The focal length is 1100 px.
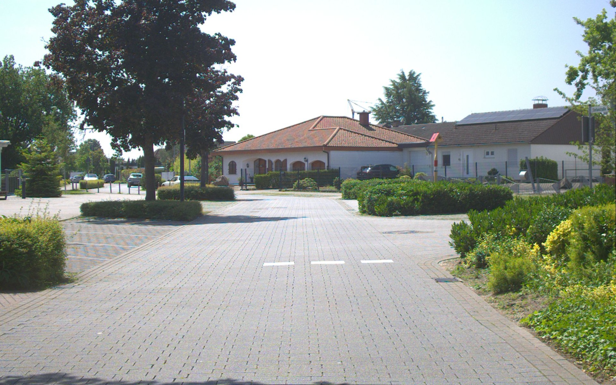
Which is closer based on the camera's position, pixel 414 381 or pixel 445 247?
pixel 414 381

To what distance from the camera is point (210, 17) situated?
3698 cm

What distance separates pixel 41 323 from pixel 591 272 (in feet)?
19.0

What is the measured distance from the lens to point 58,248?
49.3 ft

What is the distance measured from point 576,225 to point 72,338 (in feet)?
21.5

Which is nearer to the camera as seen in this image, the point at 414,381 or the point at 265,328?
the point at 414,381

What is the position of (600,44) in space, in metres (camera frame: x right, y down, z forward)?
(7.78, -3.80, 29.09)

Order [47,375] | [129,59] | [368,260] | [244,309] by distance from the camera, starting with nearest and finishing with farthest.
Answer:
[47,375] → [244,309] → [368,260] → [129,59]

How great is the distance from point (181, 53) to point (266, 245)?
16072mm

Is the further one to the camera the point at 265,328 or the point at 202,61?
the point at 202,61

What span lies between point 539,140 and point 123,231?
5359cm

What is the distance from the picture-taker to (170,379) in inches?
318

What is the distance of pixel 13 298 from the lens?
13.3 meters

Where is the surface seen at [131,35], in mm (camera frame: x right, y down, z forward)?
(-5628, -4921, 35472)

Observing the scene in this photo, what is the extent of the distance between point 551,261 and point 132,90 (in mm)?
22139

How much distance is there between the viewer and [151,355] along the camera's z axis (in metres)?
9.10

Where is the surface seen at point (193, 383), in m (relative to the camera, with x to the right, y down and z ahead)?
(-0.79, 1.37, 7.78)

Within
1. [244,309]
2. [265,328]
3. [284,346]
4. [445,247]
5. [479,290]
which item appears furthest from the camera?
[445,247]

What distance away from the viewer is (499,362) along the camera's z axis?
8586 mm

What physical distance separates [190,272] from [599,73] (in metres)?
17.7

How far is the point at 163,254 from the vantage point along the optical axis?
19432 mm

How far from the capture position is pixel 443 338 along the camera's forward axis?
9.82 metres

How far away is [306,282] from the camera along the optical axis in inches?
565
